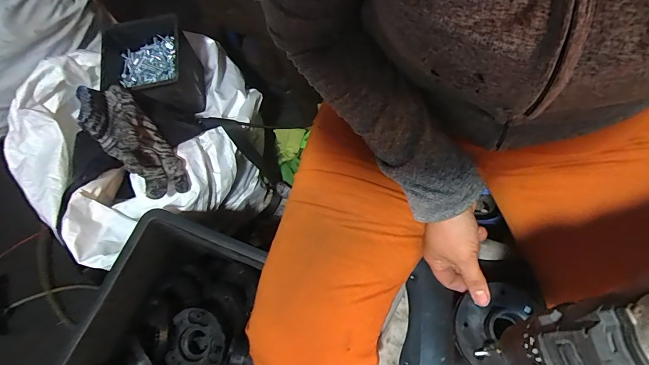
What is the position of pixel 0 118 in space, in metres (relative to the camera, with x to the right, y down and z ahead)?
(-0.754, -0.150, 0.826)

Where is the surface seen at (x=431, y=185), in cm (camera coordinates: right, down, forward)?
(10.7, 0.3, 35.4)

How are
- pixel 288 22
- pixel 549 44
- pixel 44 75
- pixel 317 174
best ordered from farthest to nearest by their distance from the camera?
pixel 44 75 → pixel 317 174 → pixel 288 22 → pixel 549 44

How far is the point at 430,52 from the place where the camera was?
241mm

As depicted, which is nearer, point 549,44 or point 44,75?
point 549,44

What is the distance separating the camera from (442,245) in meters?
0.361

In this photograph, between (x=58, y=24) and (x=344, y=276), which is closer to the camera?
(x=344, y=276)

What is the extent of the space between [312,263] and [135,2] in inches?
43.03

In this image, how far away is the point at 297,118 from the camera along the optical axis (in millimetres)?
849

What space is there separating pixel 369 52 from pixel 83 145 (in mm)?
508

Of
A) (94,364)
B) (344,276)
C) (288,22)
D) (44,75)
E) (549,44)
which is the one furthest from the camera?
(44,75)

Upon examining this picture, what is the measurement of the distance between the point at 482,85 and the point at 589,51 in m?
0.065

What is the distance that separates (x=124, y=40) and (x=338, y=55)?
1.550ft

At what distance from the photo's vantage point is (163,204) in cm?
59.0

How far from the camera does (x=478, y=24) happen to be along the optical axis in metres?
0.196

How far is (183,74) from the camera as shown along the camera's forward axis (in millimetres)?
586

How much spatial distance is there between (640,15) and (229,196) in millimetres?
606

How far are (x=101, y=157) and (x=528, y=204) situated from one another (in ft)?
2.081

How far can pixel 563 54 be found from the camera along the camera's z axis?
0.188 meters

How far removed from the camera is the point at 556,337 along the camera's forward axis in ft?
0.710

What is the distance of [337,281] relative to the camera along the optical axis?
0.355 m

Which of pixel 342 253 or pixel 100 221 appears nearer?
pixel 342 253

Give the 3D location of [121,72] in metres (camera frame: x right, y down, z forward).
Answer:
(-0.348, -0.190, 0.610)
